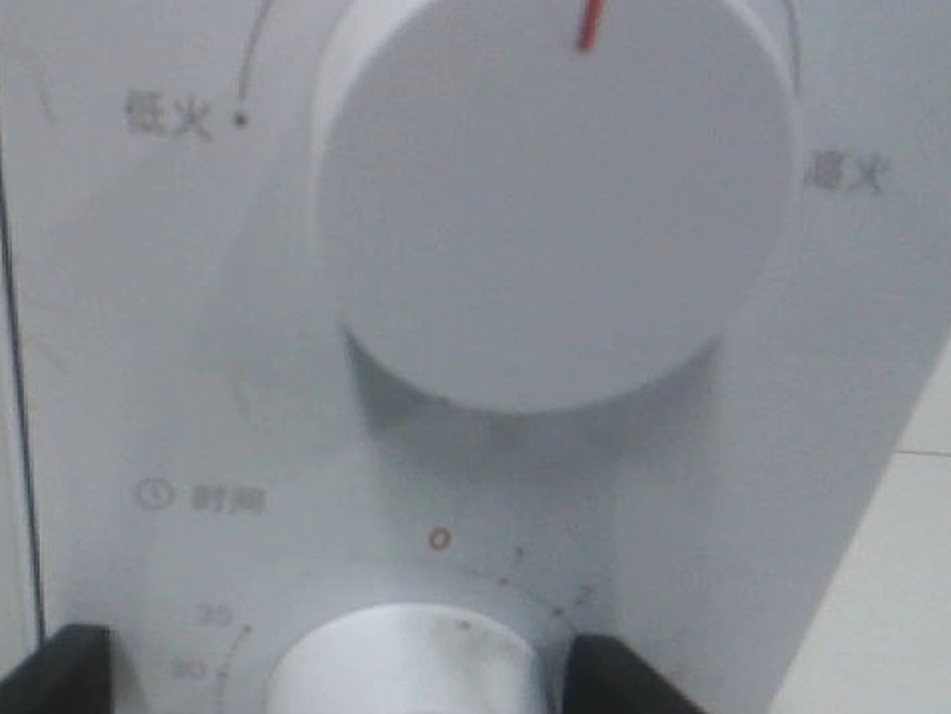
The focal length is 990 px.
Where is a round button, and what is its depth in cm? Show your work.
Position in the image: (548, 217)
Endpoints: (313, 205), (790, 205)
Size in the image = 790 − 313 = 477 px
True size ≈ 3.6 cm
Distance = focal length × true size ÷ size in the image = 990 × 3.6 ÷ 477 = 7.5 cm
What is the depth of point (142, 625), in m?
0.119
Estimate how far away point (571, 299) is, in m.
0.079
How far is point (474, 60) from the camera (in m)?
0.070
